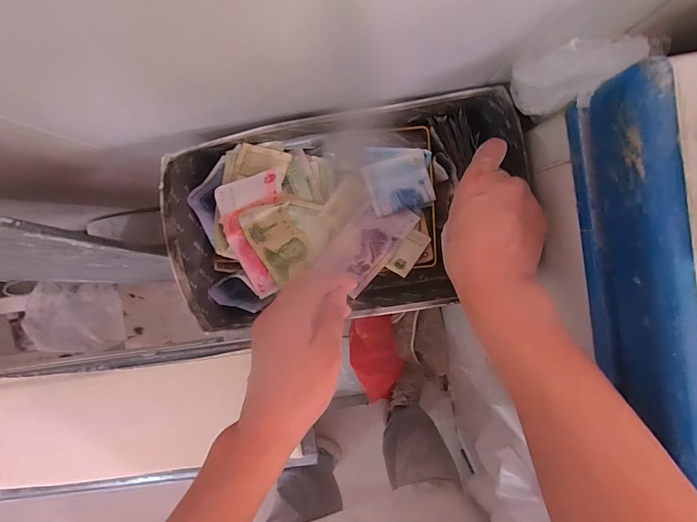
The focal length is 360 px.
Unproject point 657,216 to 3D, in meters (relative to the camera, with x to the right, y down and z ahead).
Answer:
(0.186, -0.027, 0.219)

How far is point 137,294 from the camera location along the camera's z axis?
3.790 feet

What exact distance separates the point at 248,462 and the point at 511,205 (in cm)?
27.4

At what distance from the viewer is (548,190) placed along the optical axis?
339 mm

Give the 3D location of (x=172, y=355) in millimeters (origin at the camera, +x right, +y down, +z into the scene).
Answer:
(-372, 202, 772)

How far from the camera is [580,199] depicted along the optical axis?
0.934ft

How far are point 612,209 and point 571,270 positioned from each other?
9.0 centimetres

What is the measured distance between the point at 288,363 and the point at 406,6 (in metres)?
0.56

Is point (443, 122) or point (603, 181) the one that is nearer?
point (603, 181)

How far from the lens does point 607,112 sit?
9.45 inches

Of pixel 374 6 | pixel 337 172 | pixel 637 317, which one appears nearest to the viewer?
pixel 637 317

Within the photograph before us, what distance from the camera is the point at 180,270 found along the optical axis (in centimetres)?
38.7

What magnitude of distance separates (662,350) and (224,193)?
379 millimetres

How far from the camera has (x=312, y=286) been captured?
12.16 inches

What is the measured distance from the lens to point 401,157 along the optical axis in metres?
0.40

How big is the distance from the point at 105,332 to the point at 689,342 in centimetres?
101.6

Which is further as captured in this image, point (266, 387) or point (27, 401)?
point (27, 401)

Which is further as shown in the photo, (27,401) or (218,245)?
(27,401)

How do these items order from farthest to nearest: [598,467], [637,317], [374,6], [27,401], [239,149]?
[27,401] → [374,6] → [239,149] → [637,317] → [598,467]

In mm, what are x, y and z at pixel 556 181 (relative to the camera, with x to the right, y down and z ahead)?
(188, -72, 330)

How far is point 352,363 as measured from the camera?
39.99 inches

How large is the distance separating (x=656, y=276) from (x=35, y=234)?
1.750 ft

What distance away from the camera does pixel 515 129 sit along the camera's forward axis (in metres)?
0.35
